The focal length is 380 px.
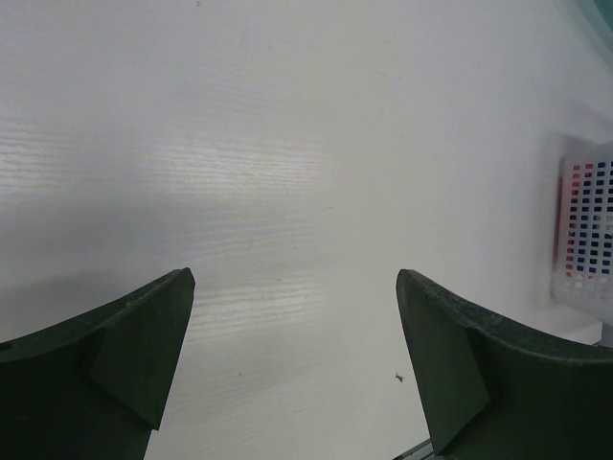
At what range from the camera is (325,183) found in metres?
0.254

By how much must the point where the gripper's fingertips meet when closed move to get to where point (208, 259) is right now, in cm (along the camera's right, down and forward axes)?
(-5.0, -0.3, 5.9)

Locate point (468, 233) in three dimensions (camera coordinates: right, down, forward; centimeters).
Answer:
(15.5, -0.2, 36.3)

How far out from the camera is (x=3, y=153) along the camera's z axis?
0.153 meters

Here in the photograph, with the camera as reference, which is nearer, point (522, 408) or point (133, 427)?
point (522, 408)

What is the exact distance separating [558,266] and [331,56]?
41.8 centimetres

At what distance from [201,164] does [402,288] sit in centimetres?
12.5

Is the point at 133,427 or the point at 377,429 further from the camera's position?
the point at 377,429

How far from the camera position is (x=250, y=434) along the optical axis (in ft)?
0.759

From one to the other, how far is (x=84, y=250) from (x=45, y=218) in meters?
0.021

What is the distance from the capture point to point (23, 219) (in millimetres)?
158

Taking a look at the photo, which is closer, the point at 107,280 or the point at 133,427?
the point at 133,427

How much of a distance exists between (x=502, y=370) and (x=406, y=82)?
0.271m

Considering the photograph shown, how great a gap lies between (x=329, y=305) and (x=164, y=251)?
0.121 meters

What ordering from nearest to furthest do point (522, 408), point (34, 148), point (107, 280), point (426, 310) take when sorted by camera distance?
point (522, 408), point (426, 310), point (34, 148), point (107, 280)

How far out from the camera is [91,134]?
0.171 m

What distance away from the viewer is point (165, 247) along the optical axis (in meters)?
0.194

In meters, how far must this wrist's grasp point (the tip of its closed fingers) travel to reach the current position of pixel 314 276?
0.105

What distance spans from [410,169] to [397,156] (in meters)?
0.018

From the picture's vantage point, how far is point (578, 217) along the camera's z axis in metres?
0.457

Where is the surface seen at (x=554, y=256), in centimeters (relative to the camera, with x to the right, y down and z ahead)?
(32.3, 2.8, 48.9)

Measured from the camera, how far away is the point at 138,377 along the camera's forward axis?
4.06 inches

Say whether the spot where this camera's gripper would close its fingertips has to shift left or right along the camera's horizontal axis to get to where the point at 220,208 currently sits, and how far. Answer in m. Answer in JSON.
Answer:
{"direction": "left", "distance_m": 0.044}

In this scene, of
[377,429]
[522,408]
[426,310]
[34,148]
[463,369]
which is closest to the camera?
[522,408]

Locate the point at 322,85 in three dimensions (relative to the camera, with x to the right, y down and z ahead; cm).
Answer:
(0.9, -9.9, 24.7)

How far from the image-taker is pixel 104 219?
177mm

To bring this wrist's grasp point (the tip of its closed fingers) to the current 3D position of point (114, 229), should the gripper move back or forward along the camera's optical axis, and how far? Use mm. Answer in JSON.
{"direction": "forward", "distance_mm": 30}
